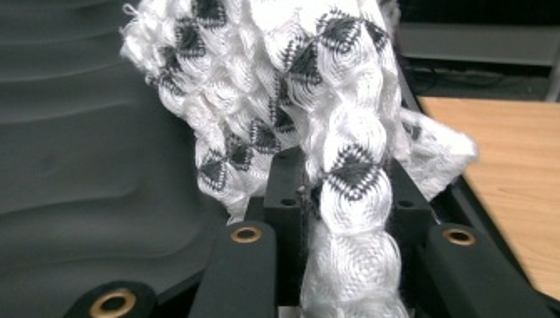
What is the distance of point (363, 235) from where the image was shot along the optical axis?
0.072 meters

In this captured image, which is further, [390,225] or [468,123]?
[468,123]

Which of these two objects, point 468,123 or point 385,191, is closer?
point 385,191

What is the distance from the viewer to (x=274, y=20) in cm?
9.3

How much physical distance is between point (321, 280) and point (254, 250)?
0.015 meters

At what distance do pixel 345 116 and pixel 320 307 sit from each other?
41 mm

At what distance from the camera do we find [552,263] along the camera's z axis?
234mm

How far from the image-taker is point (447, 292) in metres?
0.063

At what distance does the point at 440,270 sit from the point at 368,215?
0.017m

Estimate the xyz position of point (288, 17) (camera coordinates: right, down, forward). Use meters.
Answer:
(0.002, -0.035, 0.091)

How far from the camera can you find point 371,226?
7.2 cm

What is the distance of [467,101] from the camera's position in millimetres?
421

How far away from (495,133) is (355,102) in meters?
0.350

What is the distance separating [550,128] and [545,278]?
0.206 m

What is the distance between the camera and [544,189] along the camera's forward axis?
0.292 meters

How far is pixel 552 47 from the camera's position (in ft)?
4.450

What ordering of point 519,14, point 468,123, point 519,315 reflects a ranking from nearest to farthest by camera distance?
1. point 519,315
2. point 468,123
3. point 519,14

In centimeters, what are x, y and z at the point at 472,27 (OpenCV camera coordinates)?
(77.2, -52.6, 141.5)

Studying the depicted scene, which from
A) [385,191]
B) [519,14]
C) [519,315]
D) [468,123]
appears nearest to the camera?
[519,315]

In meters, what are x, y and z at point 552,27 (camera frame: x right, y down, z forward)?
(1.031, -0.496, 1.313)

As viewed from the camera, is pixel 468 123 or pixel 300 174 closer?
pixel 300 174

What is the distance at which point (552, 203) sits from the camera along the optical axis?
0.913ft
